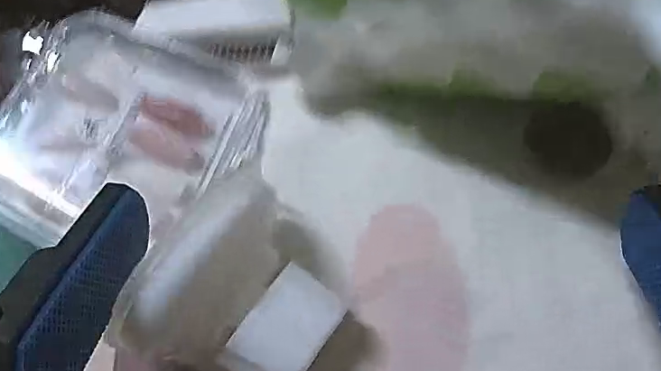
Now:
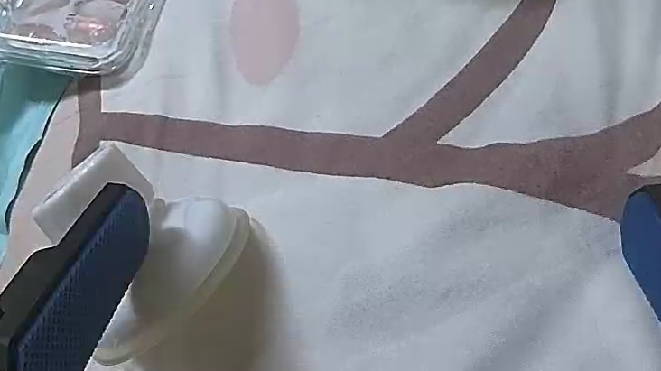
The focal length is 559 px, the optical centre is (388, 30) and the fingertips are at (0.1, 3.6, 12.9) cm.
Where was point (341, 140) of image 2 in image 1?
out of view
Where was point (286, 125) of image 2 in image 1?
out of view
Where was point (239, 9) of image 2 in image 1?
[369, 270]
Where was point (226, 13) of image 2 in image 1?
[346, 266]
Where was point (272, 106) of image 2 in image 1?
out of view
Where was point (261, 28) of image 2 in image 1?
[405, 322]
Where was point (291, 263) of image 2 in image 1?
out of view
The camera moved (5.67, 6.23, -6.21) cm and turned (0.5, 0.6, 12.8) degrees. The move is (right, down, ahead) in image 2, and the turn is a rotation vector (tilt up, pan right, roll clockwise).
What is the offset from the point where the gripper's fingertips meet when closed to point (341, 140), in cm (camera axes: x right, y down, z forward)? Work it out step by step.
Match in image 1: out of view, so can't triangulate
Depth by eye ≈ 13.9 cm
Right of the camera = (x - centre x) * depth / focal length = (341 - 388) * 13.9 / 559 = -1.2 cm
Down from the camera = (y - centre y) * depth / focal length = (140 - 30) * 13.9 / 559 = 2.7 cm
From the fingertips = (right, down, depth) - fingertips = (-1.2, 2.7, 13.9) - (0.1, 3.6, 12.9) = (-1.3, -0.9, 1.0) cm
Between the fingers? maybe
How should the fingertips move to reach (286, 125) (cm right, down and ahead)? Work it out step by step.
Match in image 1: out of view, so can't triangulate
Depth by eye ≈ 14.8 cm
Right of the camera = (x - centre x) * depth / focal length = (286 - 388) * 14.8 / 559 = -2.7 cm
Down from the camera = (y - centre y) * depth / focal length = (125 - 30) * 14.8 / 559 = 2.5 cm
From the fingertips = (right, down, depth) - fingertips = (-2.7, 2.5, 14.8) - (0.1, 3.6, 12.9) = (-2.8, -1.1, 1.9) cm
Between the fingers? no
